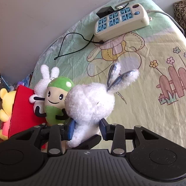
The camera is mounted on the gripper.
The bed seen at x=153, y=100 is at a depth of 16 centimetres.
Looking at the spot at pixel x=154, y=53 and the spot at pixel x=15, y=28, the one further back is the spot at pixel x=15, y=28.
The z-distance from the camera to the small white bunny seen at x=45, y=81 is 30 centimetres.
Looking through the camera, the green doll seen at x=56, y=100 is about 24 centimetres away.
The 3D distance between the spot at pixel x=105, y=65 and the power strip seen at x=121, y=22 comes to 12 centimetres.
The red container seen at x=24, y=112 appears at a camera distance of 28 centimetres.
